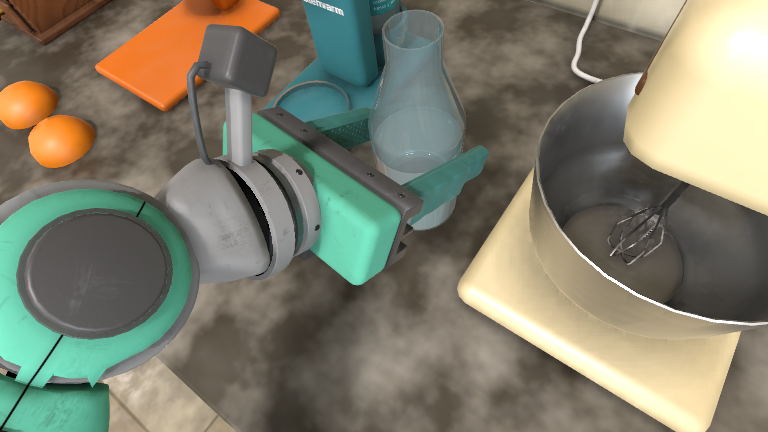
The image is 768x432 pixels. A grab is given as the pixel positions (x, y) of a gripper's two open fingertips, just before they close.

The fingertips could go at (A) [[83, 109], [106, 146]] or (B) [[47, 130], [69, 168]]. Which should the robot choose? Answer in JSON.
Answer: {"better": "B", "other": "slips"}

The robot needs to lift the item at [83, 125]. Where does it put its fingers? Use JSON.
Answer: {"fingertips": [[31, 168], [96, 119]]}

